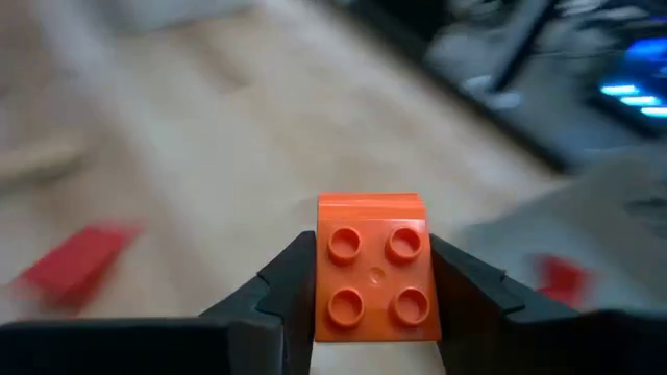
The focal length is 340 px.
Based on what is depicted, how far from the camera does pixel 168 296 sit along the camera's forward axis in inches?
8.28

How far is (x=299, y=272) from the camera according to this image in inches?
3.05

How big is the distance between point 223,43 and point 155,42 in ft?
0.232

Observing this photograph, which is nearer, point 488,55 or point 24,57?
point 24,57

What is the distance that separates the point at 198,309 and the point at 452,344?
179mm

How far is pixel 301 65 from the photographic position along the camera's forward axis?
0.388 metres

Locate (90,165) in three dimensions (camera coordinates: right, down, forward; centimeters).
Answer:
(-19.1, -1.9, 25.7)

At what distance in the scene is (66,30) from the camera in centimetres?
34.9

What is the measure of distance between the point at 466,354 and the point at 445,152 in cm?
29.1

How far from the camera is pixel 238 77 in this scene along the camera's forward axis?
1.160 ft

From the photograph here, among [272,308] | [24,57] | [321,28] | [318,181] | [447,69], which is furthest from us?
[321,28]

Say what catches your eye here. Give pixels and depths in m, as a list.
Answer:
- small orange cube (374, 265): 0.087 m

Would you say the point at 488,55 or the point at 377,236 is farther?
the point at 488,55

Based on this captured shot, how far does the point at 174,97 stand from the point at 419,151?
24.1 cm

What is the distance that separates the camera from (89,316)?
19.6 cm

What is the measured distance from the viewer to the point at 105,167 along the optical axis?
0.259 metres

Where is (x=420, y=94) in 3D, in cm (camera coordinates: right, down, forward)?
(9.6, -11.2, 39.5)

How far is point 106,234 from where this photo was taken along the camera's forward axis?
221 millimetres
